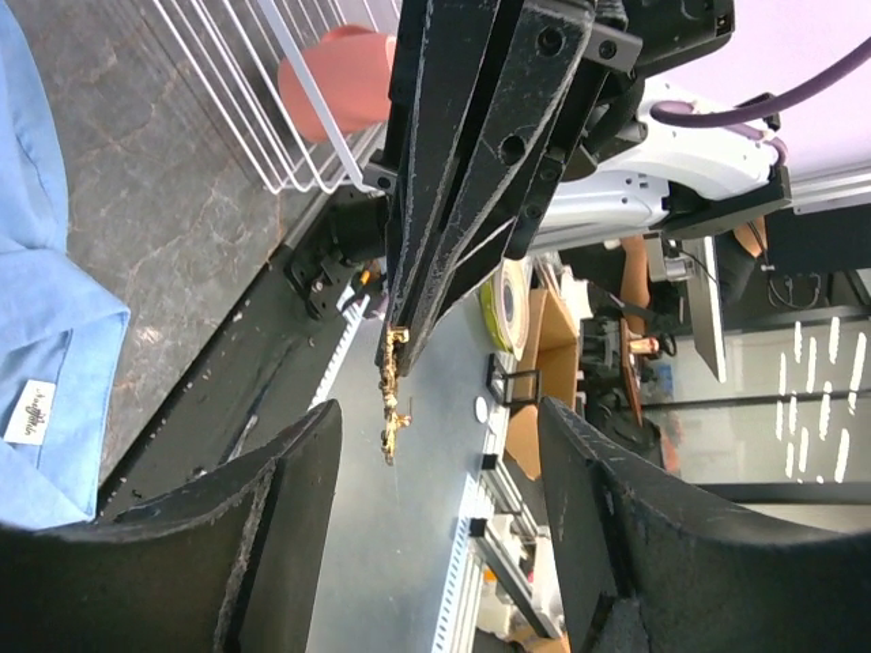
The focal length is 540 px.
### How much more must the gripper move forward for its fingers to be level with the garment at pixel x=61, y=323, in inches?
about 3.9 in

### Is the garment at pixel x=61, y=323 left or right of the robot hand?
left

